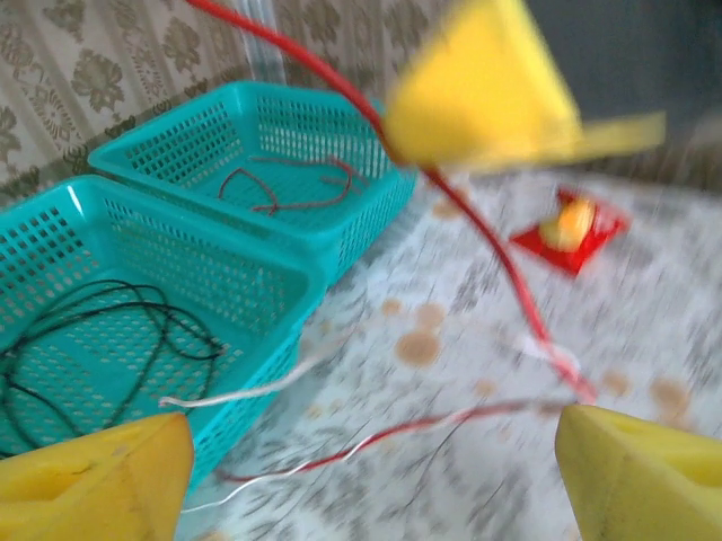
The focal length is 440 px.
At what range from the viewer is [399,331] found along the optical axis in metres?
0.41

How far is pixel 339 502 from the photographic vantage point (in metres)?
0.30

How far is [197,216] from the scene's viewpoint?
1.283 ft

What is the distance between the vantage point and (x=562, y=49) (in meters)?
0.08

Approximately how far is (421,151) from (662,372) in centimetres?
36.5

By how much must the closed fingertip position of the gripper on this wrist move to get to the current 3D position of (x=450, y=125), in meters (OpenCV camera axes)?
(0.017, -0.066, 0.001)

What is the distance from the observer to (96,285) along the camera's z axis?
487mm

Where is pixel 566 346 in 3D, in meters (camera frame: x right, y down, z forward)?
(0.178, 0.066, 0.385)

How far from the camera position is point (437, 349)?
394mm

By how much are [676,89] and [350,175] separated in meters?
0.53

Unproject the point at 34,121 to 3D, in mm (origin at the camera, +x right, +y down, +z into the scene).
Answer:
(-370, -168, 487)

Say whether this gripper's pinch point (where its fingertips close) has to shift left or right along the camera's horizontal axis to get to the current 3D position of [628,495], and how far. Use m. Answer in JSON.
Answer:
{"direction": "right", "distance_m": 0.040}

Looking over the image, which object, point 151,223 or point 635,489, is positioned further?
point 151,223

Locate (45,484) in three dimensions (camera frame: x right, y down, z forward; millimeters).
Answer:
(-54, 36, 73)

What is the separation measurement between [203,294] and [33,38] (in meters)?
0.34

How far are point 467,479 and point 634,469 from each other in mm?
269

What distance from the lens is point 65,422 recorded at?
1.189ft

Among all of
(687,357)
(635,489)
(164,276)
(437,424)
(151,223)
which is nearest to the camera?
(635,489)

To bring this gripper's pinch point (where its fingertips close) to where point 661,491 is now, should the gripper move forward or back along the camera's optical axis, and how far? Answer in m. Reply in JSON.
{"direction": "back", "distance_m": 0.031}

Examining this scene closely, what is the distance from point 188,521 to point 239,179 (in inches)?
17.94

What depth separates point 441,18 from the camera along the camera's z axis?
591mm

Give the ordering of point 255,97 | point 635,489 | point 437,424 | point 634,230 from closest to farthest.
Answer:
point 635,489 → point 437,424 → point 634,230 → point 255,97

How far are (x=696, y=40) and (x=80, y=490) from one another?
13.2cm

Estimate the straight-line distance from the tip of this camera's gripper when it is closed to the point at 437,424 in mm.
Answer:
268

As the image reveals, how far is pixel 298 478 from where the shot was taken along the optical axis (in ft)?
1.05

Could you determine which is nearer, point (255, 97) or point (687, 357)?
point (687, 357)

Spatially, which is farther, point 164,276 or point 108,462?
point 164,276
